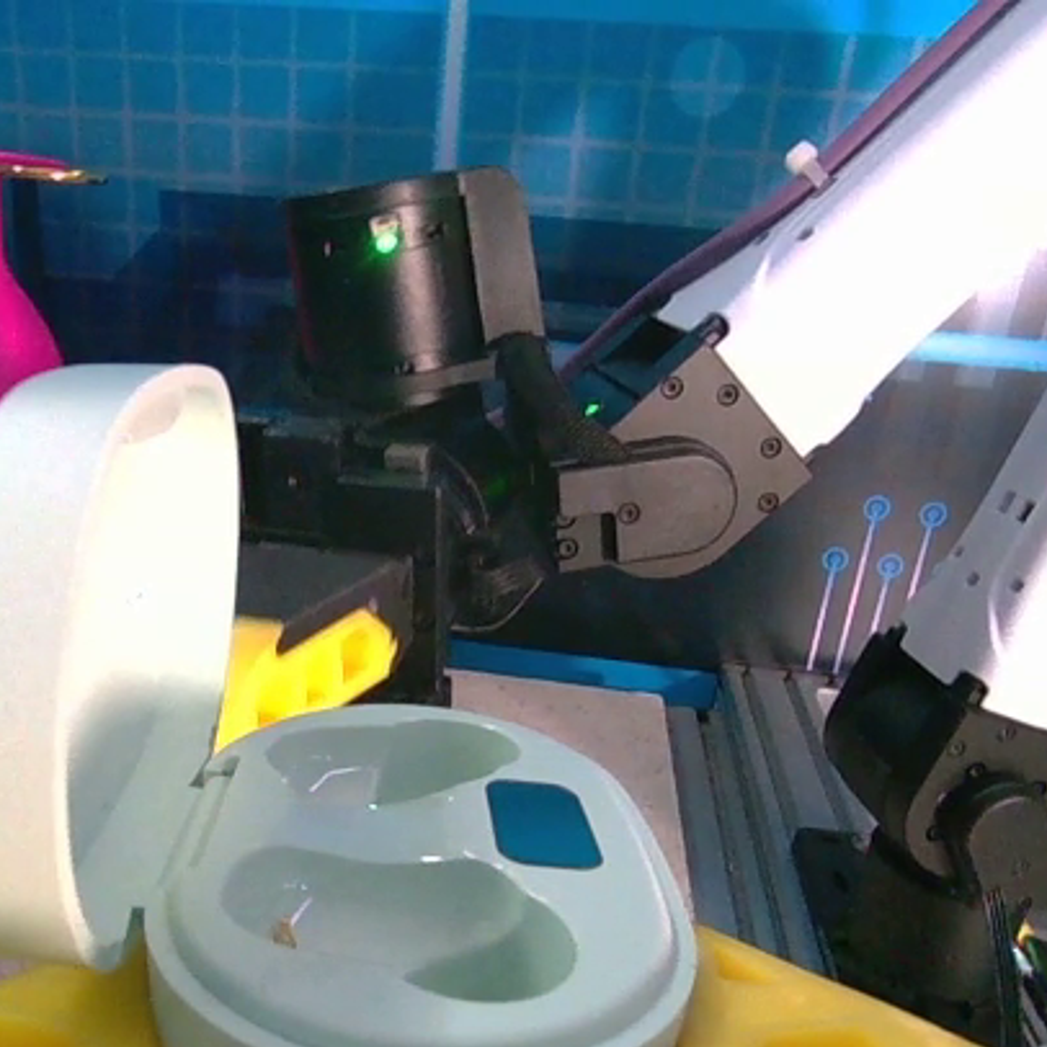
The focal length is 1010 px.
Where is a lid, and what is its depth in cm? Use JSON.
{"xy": [47, 491], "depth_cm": 5.4}
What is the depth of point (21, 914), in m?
0.060
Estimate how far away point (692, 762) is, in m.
0.623
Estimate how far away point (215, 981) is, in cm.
6.3
